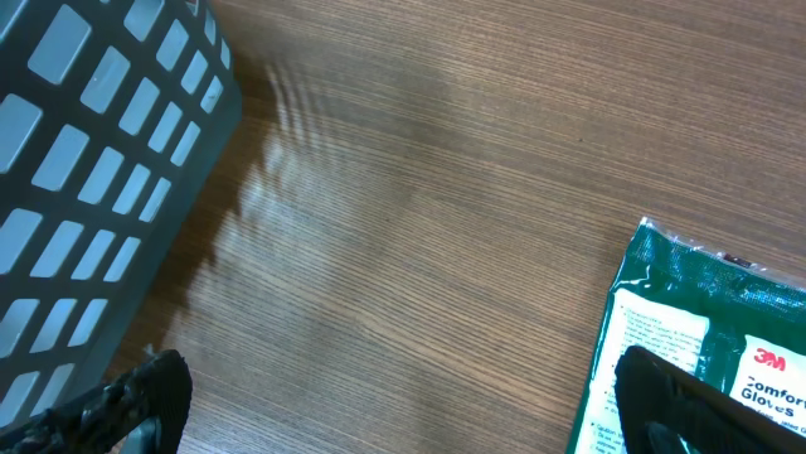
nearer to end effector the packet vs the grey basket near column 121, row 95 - the grey basket
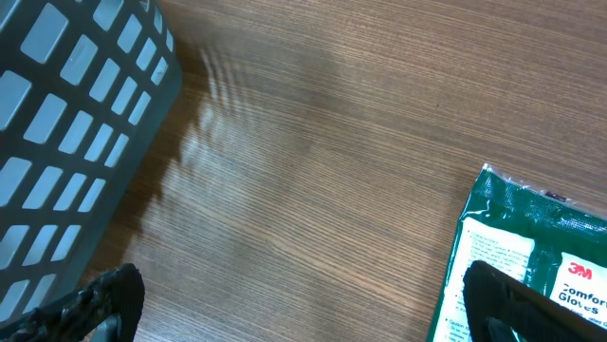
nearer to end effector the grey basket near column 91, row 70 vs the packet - the grey basket
